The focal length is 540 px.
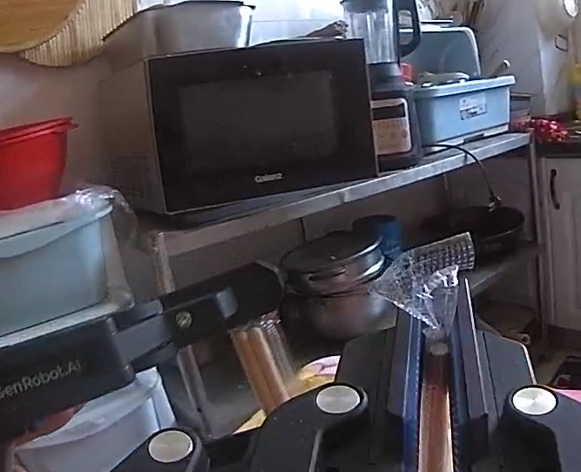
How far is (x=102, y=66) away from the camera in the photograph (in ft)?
3.60

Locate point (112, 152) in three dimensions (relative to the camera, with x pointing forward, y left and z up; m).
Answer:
(1.066, 0.376, 0.158)

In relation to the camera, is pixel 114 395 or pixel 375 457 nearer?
pixel 375 457

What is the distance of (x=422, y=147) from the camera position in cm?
126.9

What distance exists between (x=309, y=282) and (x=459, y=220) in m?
0.69

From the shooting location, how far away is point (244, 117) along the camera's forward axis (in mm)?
885

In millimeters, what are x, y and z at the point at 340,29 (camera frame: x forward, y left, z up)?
(1090, -95, 442)

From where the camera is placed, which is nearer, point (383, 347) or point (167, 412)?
point (383, 347)

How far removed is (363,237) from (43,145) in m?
0.74

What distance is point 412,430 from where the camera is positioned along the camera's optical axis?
0.258 ft

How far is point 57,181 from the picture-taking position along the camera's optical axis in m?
0.85

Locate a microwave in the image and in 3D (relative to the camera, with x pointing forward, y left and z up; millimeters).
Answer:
(264, 123), at (897, 47, 188)

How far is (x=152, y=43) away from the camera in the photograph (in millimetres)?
858

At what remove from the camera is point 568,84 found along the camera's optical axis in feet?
5.82

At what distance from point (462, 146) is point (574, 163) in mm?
391

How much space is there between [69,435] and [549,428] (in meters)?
0.91

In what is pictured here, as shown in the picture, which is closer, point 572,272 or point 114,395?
point 114,395

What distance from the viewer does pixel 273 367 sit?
0.620ft
